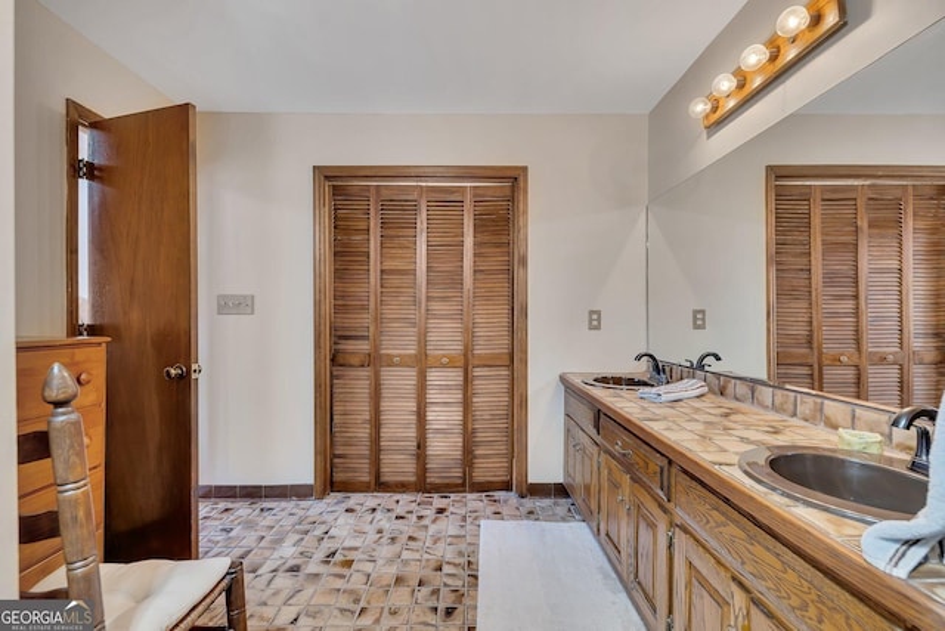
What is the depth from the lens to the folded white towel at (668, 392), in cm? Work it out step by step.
Edges: (639, 397), (705, 383)
Physical span across the view ≈ 31.2 cm
Span in the image = √((705 - 639)² + (397 - 383)²) = 67 px
Focal length ≈ 420 px
Distance = focal length × physical span / span in the image = 420 × 31.2 / 67 = 195.6 cm
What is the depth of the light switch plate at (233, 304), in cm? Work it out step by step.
Edges: (216, 304), (254, 304)
Physical span across the view ≈ 24.0 cm
Span in the image = 254 - 216 = 38 px
Distance = focal length × physical span / span in the image = 420 × 24.0 / 38 = 265.3 cm
